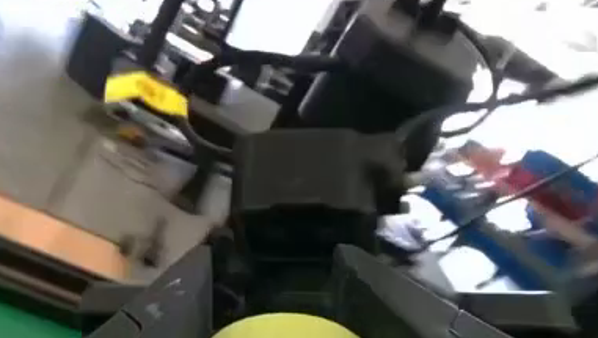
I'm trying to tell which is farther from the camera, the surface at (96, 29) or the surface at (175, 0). The surface at (96, 29)
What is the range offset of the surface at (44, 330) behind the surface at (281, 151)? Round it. Approx. 22 cm
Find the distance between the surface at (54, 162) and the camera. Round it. Approx. 263 cm
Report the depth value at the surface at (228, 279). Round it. Approx. 20 cm
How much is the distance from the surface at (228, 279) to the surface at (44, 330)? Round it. Approx. 29 cm
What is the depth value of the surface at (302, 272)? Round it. Approx. 20 cm
